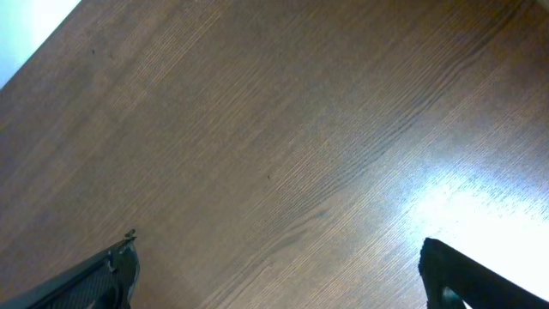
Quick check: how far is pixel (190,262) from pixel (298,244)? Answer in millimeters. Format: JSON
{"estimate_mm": 148}
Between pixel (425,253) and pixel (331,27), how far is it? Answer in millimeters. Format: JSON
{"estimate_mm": 327}
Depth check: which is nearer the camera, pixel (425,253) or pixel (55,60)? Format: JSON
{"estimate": "pixel (425,253)"}
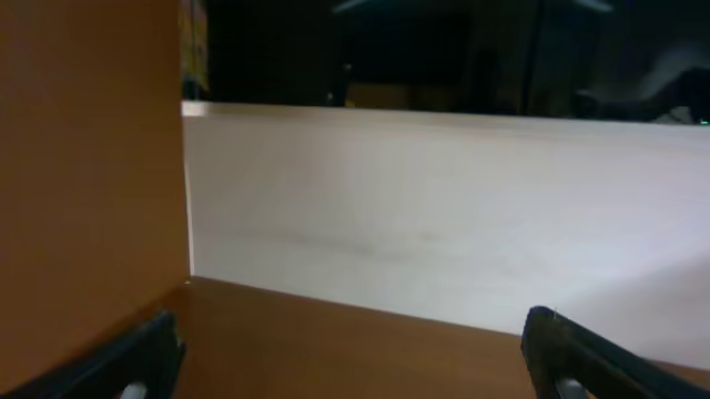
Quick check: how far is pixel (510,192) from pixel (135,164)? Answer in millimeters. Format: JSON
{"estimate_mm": 658}
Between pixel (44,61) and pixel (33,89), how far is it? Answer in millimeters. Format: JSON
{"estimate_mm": 42}
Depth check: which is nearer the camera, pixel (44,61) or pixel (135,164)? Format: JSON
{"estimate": "pixel (44,61)"}
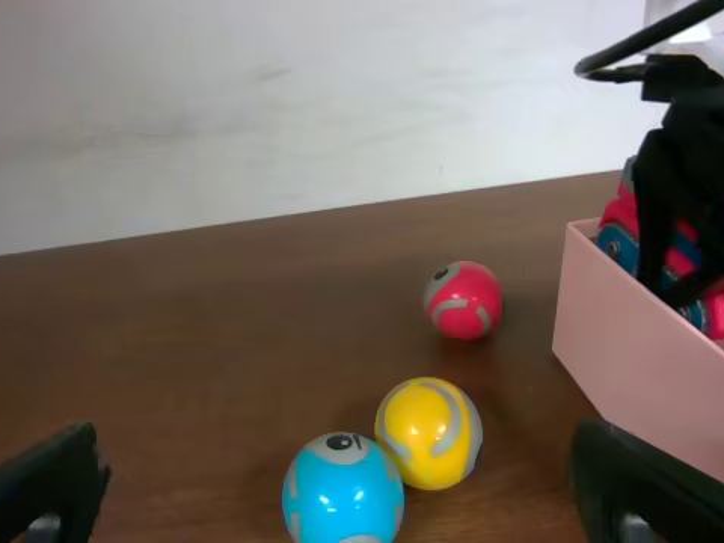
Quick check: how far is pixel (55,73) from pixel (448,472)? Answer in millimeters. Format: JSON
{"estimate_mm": 566}
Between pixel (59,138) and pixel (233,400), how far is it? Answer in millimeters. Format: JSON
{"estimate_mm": 411}
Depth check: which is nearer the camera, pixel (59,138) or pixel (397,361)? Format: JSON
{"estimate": "pixel (397,361)"}
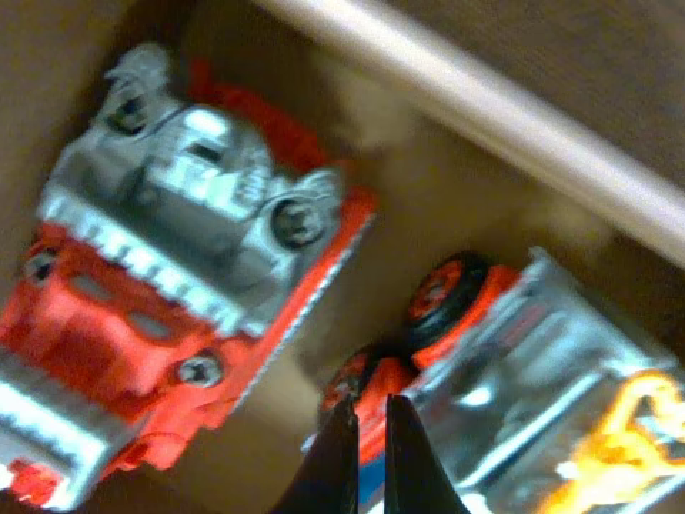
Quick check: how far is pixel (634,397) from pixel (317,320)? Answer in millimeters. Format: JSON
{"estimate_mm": 103}
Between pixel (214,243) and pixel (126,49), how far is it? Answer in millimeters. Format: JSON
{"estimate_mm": 61}
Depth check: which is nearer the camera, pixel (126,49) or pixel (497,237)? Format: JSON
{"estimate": "pixel (126,49)"}
